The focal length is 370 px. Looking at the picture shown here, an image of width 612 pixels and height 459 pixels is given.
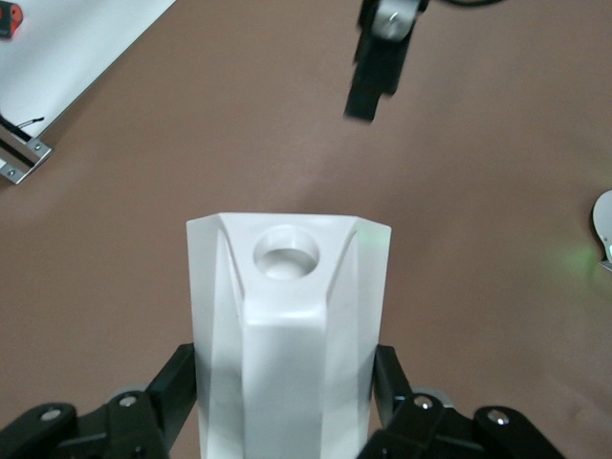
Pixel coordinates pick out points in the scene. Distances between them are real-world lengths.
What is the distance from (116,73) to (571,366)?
983 millimetres

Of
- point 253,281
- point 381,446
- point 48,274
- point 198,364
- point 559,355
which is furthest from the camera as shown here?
point 559,355

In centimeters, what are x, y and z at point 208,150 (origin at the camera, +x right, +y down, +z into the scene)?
(-18.1, -15.0, 66.9)

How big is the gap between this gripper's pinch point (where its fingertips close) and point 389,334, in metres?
0.49

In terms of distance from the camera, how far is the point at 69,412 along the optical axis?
0.10m

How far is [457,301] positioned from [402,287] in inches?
4.08

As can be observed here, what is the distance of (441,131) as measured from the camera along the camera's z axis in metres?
0.74

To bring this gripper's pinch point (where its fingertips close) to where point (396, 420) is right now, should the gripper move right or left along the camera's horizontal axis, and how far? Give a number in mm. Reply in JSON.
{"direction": "right", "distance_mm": 34}

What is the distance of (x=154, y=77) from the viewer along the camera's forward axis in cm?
69.3

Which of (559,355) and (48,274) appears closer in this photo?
(48,274)

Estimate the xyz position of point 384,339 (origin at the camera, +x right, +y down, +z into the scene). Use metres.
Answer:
(0.127, 0.178, 0.621)

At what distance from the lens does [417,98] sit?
0.75 m

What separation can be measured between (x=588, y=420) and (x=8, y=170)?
41.80 inches

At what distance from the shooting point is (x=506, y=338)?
64.7 cm

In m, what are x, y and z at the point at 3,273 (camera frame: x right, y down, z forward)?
(-0.481, 0.063, 0.578)

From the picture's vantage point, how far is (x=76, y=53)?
0.68m

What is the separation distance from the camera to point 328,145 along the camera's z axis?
0.70 metres

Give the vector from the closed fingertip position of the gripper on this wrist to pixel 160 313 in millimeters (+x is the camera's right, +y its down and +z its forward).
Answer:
(-228, 65, 427)

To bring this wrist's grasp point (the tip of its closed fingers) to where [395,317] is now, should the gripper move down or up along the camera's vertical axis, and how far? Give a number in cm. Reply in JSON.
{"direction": "down", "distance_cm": 8.2}

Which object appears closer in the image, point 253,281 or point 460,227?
point 253,281

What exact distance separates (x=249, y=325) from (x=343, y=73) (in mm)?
737

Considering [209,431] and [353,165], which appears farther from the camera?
[353,165]

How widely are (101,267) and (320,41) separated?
1.960 ft

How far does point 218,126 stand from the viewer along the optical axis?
683 millimetres

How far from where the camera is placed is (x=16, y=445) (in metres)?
0.09

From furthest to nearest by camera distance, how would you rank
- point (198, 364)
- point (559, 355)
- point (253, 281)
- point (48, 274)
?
point (559, 355) > point (48, 274) > point (198, 364) > point (253, 281)

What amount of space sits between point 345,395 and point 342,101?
0.68 meters
